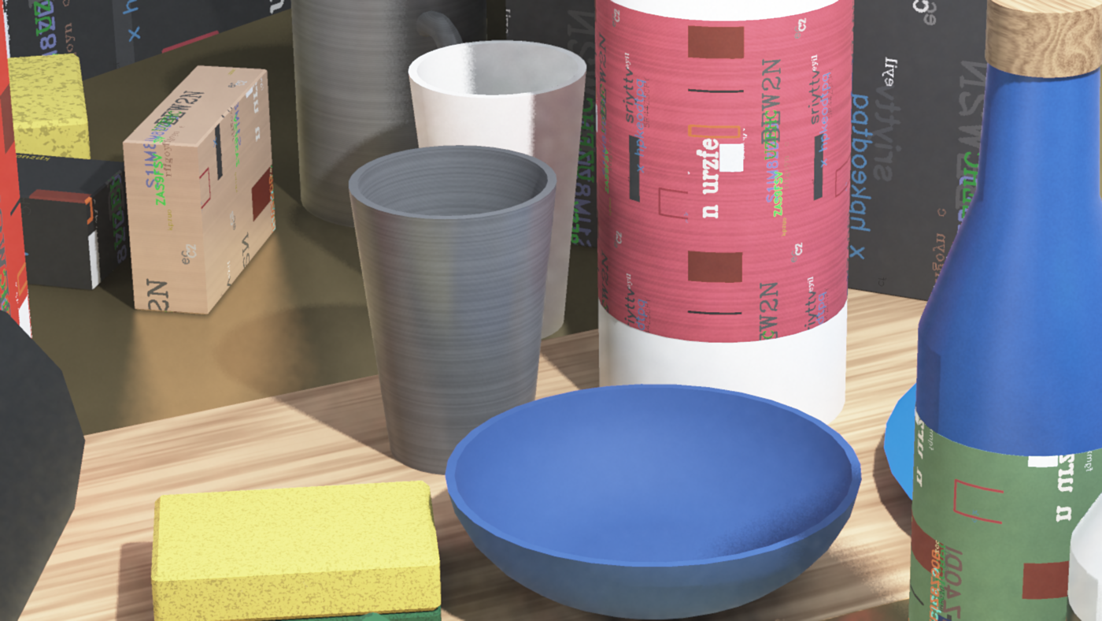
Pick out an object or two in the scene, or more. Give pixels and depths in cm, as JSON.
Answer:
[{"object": "bowl", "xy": [653, 496], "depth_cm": 105.6}, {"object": "cup", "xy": [453, 288], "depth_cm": 105.4}]

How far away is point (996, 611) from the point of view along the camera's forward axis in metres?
0.85

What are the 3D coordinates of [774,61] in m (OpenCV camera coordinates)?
(0.074, -0.082, 1.053)

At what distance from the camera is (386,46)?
127.0cm

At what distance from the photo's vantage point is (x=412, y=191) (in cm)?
110.3

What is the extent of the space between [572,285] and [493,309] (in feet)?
0.61

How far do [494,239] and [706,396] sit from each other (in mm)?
88

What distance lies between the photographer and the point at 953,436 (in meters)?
0.84

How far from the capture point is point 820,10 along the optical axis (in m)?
1.06

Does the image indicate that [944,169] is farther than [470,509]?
Yes

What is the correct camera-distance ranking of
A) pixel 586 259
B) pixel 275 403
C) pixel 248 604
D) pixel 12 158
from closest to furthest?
1. pixel 248 604
2. pixel 12 158
3. pixel 275 403
4. pixel 586 259

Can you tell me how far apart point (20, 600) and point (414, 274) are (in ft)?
1.24

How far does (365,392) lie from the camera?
1.15 m

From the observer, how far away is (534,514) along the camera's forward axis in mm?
1040

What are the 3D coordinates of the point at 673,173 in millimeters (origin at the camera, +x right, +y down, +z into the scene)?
(41, -46, 1070)

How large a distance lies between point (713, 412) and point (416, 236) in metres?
0.12

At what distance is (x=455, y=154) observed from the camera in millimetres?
1104
